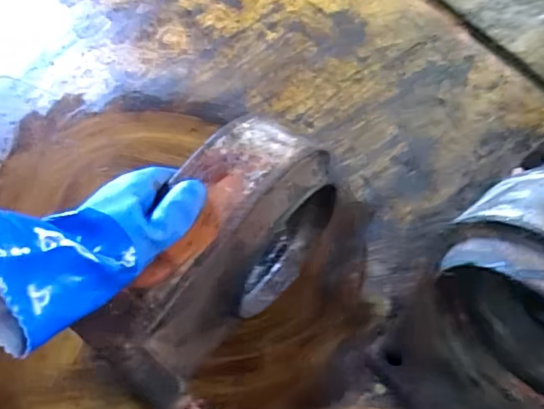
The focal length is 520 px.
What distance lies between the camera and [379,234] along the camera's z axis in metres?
0.72

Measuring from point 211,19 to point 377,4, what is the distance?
31.7cm

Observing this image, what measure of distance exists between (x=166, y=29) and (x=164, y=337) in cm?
67.8

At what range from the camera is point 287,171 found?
19.74 inches

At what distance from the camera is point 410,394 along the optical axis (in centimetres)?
58.1

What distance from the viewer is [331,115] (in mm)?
848

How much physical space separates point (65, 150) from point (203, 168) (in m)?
0.39

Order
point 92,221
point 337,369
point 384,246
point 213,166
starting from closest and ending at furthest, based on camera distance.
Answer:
point 92,221 → point 213,166 → point 337,369 → point 384,246

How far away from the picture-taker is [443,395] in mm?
572

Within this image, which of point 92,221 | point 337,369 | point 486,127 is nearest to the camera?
point 92,221

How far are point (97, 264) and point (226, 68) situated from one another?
0.58 m

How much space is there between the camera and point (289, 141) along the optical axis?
1.716 feet

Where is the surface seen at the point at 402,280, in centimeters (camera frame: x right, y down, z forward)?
(17.1, 9.9, 68.2)

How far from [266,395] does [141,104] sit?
50.6 centimetres

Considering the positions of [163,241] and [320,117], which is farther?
[320,117]

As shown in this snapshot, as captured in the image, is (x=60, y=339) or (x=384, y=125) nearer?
(x=60, y=339)

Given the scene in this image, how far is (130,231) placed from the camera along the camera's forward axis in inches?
16.80

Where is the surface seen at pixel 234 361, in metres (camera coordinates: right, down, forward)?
(-0.045, 0.187, 0.625)

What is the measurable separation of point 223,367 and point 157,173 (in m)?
0.26

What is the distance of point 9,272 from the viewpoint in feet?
1.16

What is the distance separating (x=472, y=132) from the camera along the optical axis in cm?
82.7

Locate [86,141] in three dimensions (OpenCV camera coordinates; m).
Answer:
(-0.287, -0.098, 0.807)

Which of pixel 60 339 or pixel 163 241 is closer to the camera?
pixel 163 241
